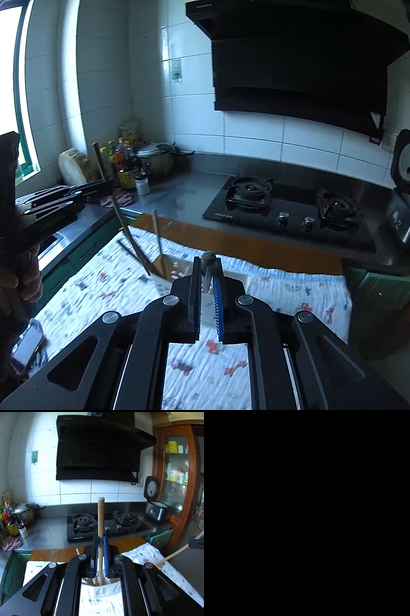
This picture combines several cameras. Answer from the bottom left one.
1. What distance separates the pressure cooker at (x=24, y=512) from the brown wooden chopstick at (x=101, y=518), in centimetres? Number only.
87.7
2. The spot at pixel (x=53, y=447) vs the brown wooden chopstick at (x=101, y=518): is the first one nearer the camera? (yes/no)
no
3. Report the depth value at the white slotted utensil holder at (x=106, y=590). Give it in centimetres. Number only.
25.3
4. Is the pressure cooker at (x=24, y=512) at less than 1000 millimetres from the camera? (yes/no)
yes
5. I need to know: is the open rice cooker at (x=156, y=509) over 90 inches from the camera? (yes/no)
no
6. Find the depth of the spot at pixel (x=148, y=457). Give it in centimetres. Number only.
105.4
